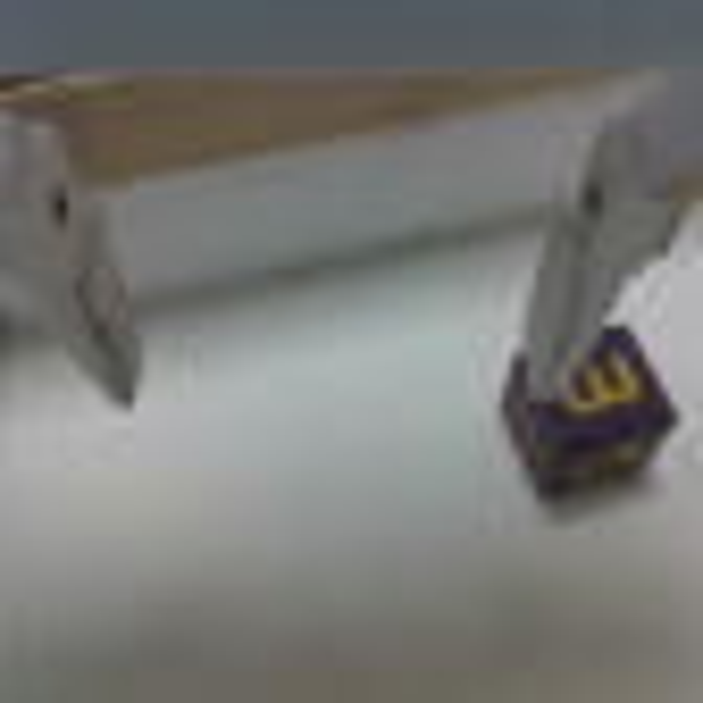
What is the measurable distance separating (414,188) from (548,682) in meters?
0.159

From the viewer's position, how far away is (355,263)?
0.316 m

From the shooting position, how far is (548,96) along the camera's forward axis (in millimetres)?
275

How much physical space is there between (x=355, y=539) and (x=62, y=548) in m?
0.086

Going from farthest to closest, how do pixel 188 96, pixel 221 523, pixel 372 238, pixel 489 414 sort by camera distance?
pixel 372 238, pixel 489 414, pixel 221 523, pixel 188 96

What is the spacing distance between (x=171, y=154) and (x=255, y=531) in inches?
4.41

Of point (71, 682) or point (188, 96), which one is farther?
point (71, 682)

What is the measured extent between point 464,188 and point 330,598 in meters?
0.144

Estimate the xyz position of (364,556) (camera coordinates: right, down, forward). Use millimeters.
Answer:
(1, 61, 261)

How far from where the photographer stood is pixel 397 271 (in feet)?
1.032

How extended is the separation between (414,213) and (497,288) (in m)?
0.040

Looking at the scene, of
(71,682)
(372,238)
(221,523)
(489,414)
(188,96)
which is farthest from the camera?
(372,238)

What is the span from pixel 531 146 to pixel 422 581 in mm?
146

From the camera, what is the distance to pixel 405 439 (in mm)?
281

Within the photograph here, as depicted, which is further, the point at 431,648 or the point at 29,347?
the point at 29,347

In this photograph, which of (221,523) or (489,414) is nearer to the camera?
(221,523)

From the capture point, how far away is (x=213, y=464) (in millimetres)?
275

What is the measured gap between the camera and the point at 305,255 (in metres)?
0.311

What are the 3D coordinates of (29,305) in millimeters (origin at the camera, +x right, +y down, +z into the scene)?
(-107, -15, 288)

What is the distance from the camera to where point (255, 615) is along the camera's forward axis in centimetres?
25.2

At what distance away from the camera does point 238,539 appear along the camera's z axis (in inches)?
10.35

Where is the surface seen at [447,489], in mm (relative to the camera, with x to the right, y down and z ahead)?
(27, 42, 272)

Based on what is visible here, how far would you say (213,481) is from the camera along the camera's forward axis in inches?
10.72
